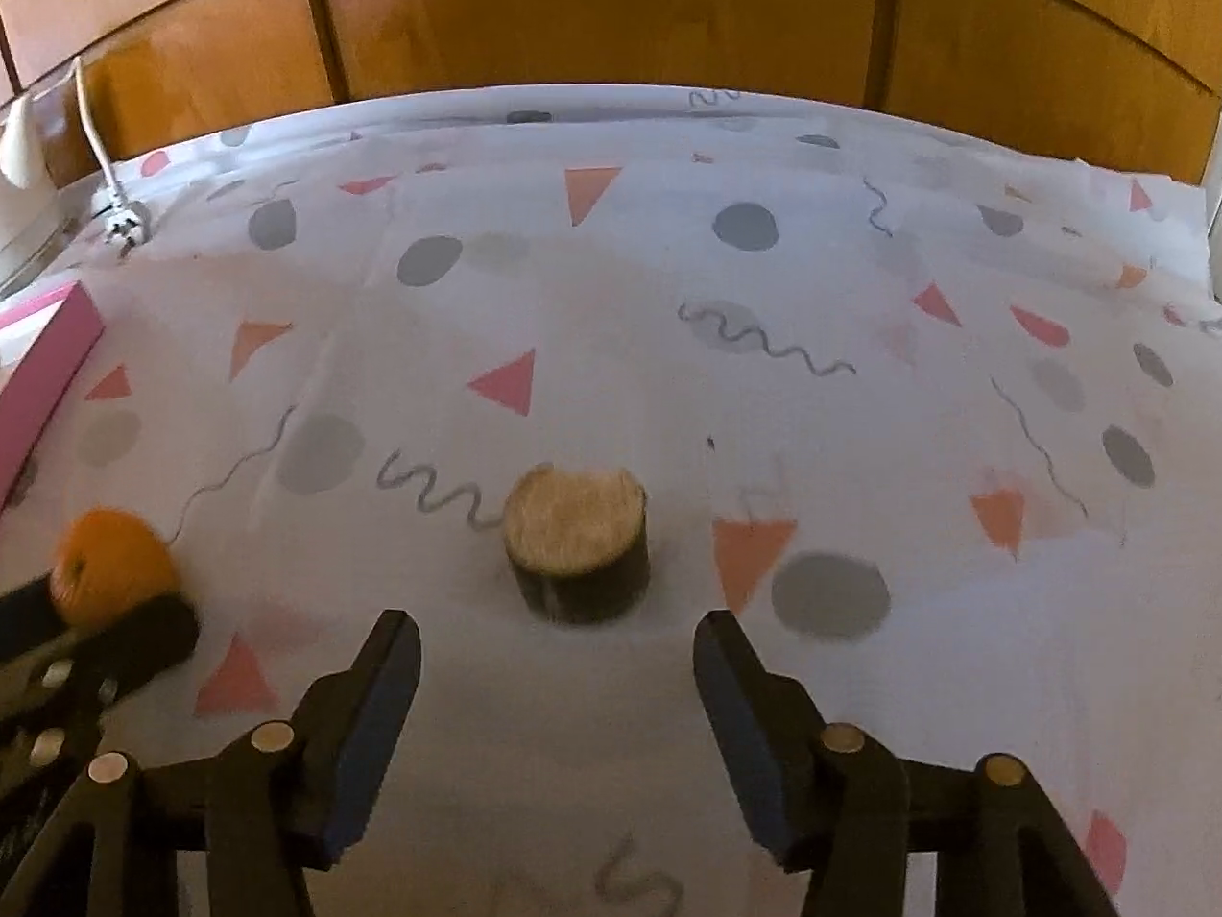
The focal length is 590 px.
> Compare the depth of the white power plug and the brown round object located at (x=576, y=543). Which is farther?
white power plug
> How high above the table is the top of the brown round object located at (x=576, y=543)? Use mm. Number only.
22
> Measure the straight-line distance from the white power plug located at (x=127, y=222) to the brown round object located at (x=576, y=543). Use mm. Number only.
386
